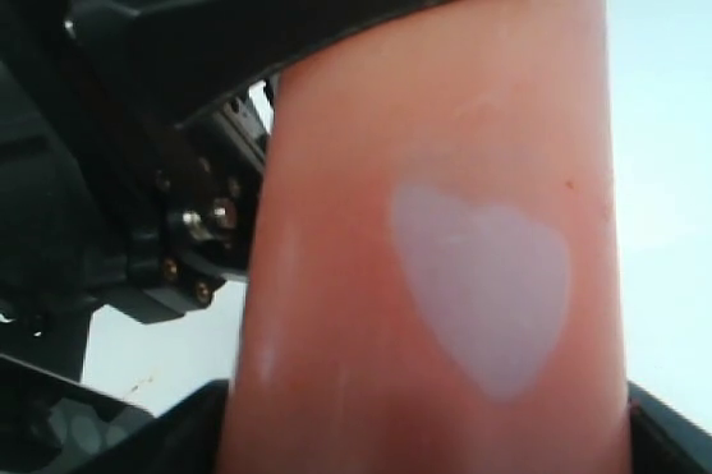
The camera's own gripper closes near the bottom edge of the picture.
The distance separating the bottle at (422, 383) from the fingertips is 4.3cm.
